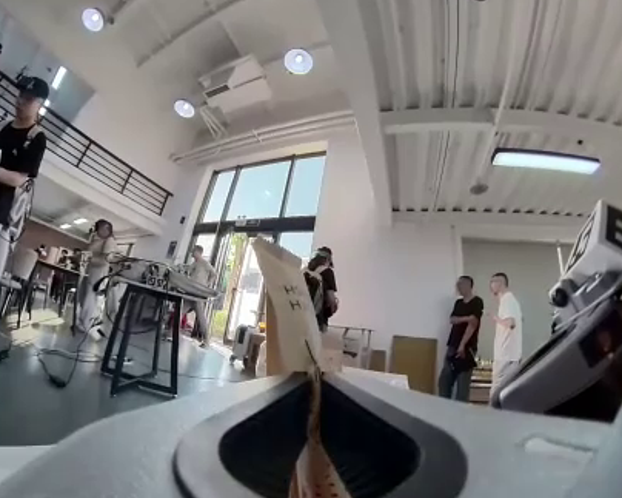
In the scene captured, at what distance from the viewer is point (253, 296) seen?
170.47 inches

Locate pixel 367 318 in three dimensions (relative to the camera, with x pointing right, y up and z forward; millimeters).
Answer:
(804, -993, 3185)

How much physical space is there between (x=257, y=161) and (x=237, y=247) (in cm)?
231.0

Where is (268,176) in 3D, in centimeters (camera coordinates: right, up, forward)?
(-100.4, 172.2, 536.8)

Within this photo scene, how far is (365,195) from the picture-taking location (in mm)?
3899

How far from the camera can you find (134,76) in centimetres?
438.9

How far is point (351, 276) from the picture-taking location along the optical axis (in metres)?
3.479

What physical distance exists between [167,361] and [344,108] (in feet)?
16.859

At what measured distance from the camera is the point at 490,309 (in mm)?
2685

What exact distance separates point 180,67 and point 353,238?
595.9 cm

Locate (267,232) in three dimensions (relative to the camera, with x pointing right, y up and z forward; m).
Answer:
(-0.903, 0.352, 4.735)

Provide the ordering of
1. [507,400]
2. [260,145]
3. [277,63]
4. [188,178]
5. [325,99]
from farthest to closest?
[188,178] → [260,145] → [325,99] → [277,63] → [507,400]

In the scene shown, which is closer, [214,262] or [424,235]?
[424,235]

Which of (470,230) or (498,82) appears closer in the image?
(498,82)

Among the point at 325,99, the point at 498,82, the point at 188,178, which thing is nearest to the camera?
the point at 498,82

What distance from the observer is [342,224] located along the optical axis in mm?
3843

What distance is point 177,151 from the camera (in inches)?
239.69

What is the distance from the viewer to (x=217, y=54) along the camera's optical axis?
433.4 centimetres

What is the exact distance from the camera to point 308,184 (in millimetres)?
4826

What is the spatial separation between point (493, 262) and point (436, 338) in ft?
4.675

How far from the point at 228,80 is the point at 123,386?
5.081m

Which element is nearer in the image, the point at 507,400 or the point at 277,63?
the point at 507,400

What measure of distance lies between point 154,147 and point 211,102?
2.203 meters
